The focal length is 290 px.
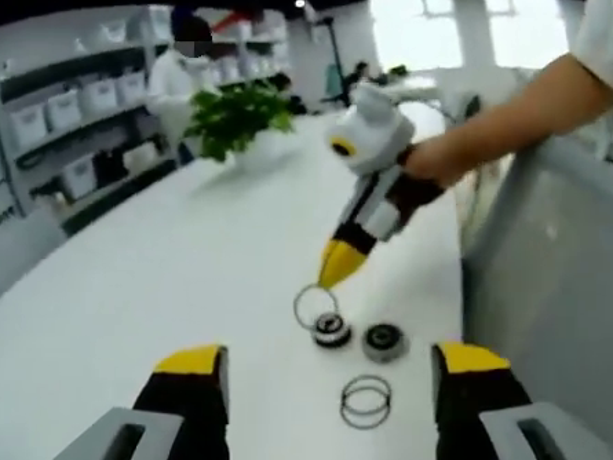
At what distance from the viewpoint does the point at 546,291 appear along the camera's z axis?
19.5 cm

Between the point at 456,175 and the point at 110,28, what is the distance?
2.62 m

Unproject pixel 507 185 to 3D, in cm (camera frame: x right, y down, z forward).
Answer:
(23.4, -4.9, 28.2)

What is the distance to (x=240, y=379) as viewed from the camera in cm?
27.3

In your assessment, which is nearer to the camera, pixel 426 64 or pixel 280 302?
pixel 280 302

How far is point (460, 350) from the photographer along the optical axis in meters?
0.09

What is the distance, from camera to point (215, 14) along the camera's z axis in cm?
294.2

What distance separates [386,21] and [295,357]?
529.3 centimetres

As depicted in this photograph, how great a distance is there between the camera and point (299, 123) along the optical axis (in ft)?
5.49

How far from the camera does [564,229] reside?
188 millimetres

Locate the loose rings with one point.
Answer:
(367, 402)

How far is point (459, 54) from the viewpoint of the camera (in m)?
3.65

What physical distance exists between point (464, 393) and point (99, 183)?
8.272 ft

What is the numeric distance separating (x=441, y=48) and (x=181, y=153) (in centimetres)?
442.6

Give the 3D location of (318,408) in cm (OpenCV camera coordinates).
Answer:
(0.9, 16.1, 23.0)

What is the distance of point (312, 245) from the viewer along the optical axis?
470mm

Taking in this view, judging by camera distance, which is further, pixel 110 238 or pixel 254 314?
pixel 110 238
